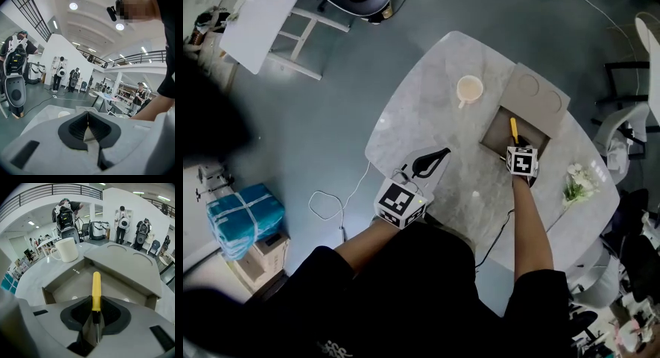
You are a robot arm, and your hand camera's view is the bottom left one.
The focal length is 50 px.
> does pixel 140,273 exceed 5.1 cm in distance from the camera
Yes
> Tell me if pixel 140,279 is nearer to the camera than 5 cm.
No
> Say the depth of pixel 72,252. Report lengths in centimeters.
21 cm
> what is distance of pixel 91,230 to the camera
Report lengths in centimeters.
259 cm
> Is it the case that pixel 128,241 is closer to the camera than pixel 112,243?
No
> I'd like the distance from the camera to pixel 67,255. Report lengths in centimeters.
21 cm
